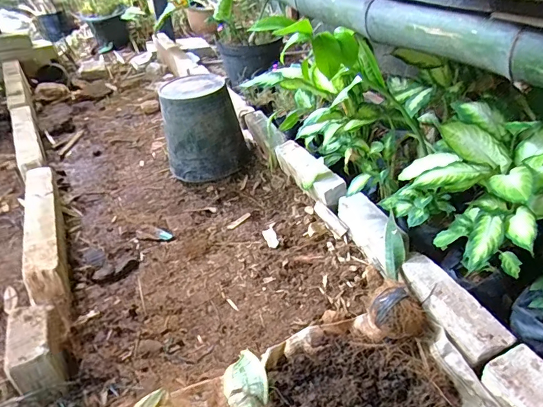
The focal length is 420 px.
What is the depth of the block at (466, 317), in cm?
92.8
